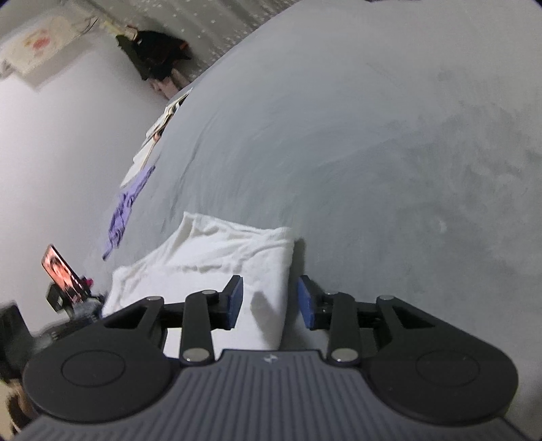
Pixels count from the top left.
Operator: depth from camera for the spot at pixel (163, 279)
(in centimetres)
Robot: ~26.2 centimetres
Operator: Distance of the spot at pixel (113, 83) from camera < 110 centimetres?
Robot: No
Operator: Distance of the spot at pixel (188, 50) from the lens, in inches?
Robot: ~82.8 inches
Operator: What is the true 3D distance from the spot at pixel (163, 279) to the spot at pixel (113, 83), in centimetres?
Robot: ~253.9 centimetres
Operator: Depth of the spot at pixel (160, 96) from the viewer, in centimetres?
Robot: ~227.9 centimetres
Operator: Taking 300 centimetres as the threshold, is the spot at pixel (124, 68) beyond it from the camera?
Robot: No
